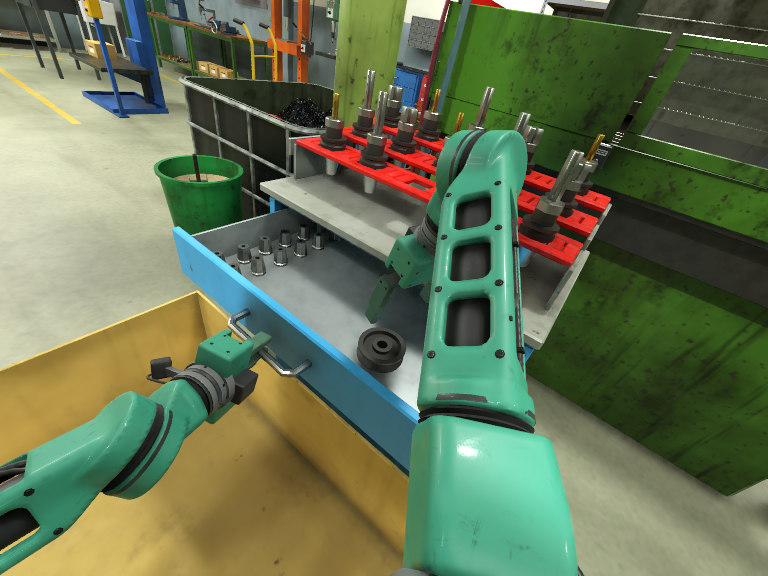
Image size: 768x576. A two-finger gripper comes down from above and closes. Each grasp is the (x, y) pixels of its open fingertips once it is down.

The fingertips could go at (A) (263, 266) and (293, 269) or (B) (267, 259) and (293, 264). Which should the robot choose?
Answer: B

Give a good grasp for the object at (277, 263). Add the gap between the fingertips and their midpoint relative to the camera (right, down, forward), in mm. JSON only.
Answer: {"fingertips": [[266, 260], [295, 263]], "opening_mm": 66, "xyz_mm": [-247, -63, 776]}

